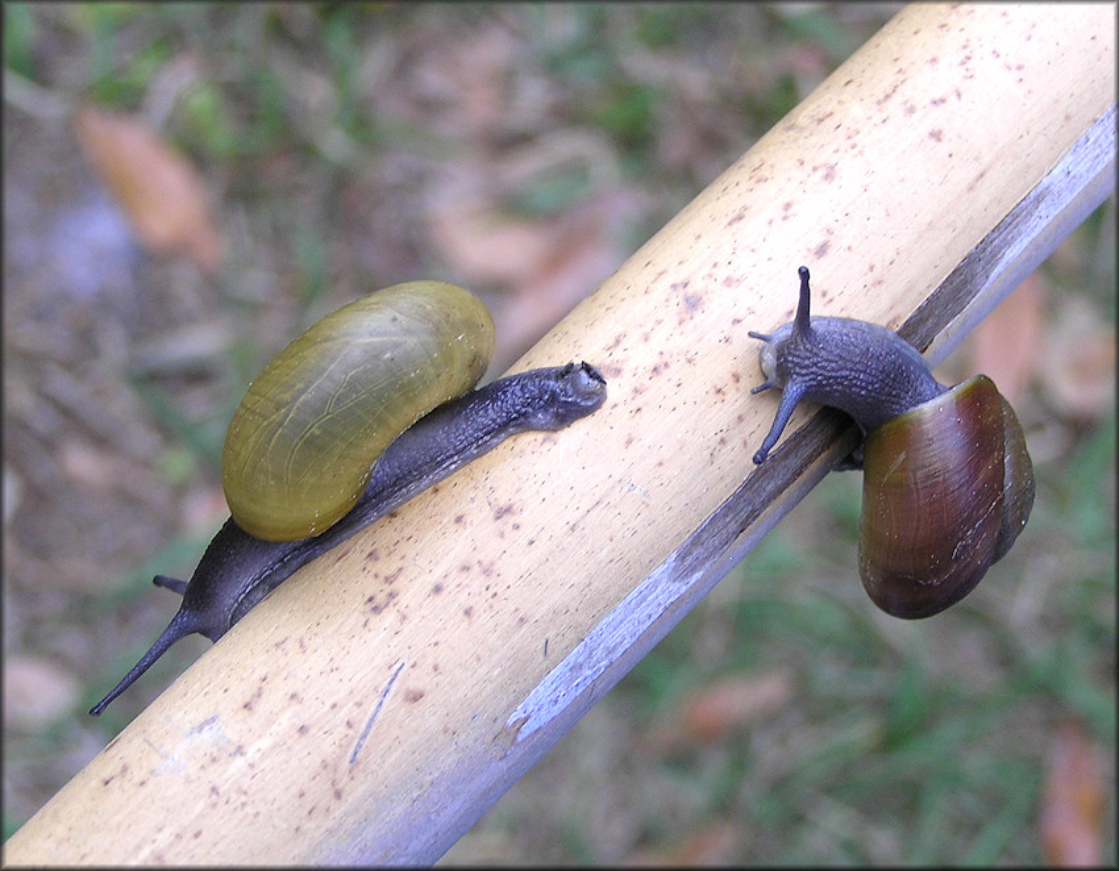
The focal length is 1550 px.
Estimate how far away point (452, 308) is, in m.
0.125
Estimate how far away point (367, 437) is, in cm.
12.2
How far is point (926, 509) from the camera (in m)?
0.125
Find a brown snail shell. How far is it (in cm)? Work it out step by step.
Pixel: (943, 499)
Endpoints: (893, 615), (990, 380)
Size in the image = sqrt((990 - 893)**2 + (615 - 380)**2) = 254 px
Real size ~ 2.1 cm
Depth = focal length * real size / size in the image = 1550 * 2.1 / 254 = 12.8 cm
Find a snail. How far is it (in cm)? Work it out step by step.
Pixel: (358, 440)
Endpoints: (90, 712), (493, 333)
Size in the image = sqrt((493 - 90)**2 + (712 - 333)**2) = 553 px
Real size ~ 4.3 cm
Depth = focal length * real size / size in the image = 1550 * 4.3 / 553 = 12.1 cm
